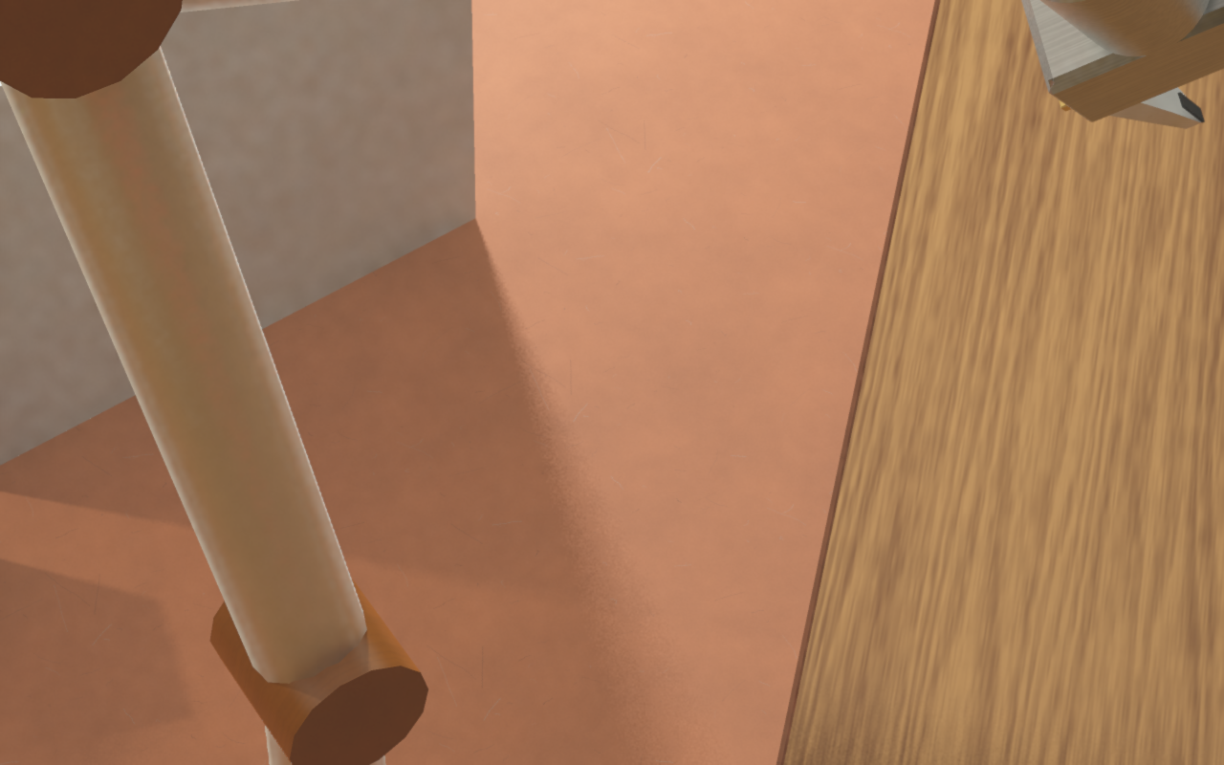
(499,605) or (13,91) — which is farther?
(499,605)

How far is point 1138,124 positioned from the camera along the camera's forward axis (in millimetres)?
2545

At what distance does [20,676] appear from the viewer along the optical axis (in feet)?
3.944

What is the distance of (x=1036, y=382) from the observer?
2.319m

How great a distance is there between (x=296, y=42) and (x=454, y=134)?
0.136 metres

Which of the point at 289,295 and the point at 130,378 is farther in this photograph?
the point at 289,295

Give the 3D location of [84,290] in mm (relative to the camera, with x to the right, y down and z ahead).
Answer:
(-243, -43, 1248)

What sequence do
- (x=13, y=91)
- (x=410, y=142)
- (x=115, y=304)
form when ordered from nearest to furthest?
(x=13, y=91)
(x=115, y=304)
(x=410, y=142)

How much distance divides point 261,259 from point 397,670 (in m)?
0.403

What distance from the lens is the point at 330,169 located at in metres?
1.308

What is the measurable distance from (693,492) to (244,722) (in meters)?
0.242

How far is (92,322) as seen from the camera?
1.265m

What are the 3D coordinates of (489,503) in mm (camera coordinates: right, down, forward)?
(-58, 57, 1276)

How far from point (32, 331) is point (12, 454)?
7.5cm

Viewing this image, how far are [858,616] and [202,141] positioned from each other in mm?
1028

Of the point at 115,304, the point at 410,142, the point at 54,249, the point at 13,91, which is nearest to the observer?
the point at 13,91

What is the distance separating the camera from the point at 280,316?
1.352m

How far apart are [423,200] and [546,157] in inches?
3.80

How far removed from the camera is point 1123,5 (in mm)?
918

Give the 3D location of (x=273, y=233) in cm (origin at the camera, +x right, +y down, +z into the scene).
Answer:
(-16.4, -7.2, 131.0)

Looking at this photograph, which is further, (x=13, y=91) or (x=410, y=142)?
(x=410, y=142)

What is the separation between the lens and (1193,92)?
2578 millimetres

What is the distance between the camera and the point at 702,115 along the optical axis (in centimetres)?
146.4
